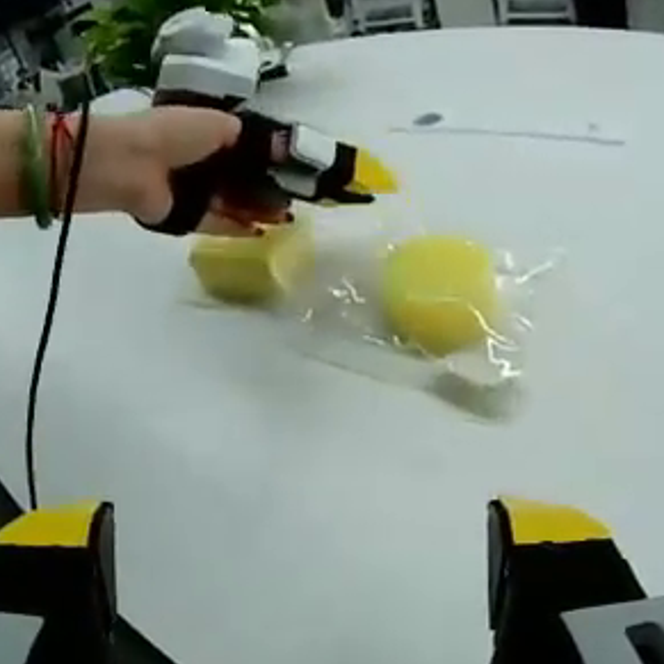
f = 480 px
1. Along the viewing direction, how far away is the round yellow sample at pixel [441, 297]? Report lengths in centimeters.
28.4 cm
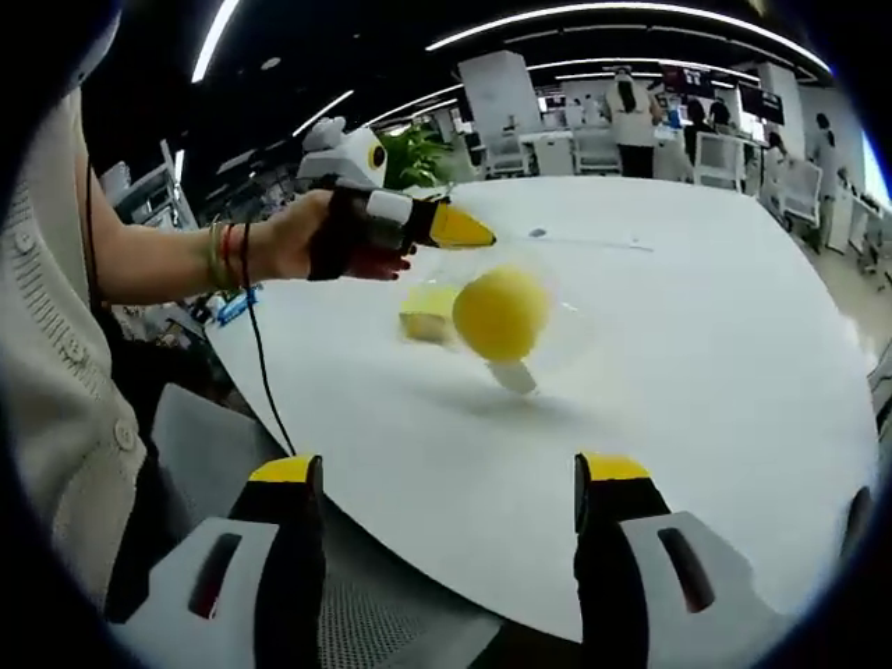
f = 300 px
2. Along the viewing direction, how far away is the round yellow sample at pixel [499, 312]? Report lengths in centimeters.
23.1 cm
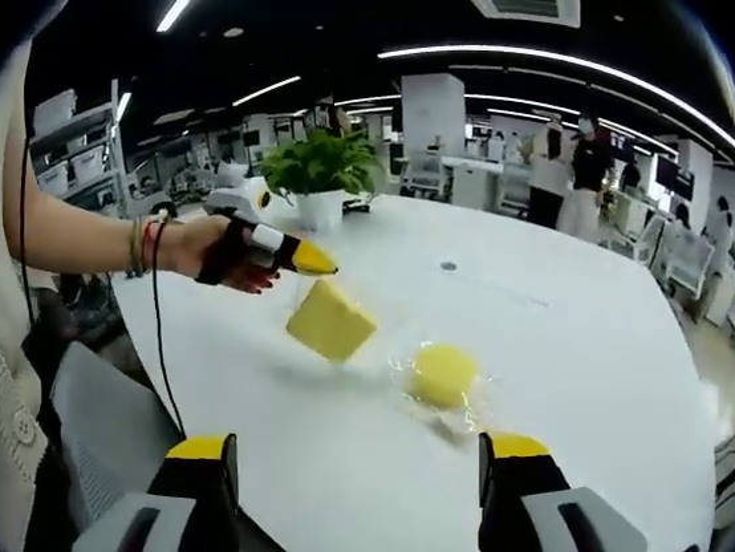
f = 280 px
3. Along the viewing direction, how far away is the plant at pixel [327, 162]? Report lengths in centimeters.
72.5 cm
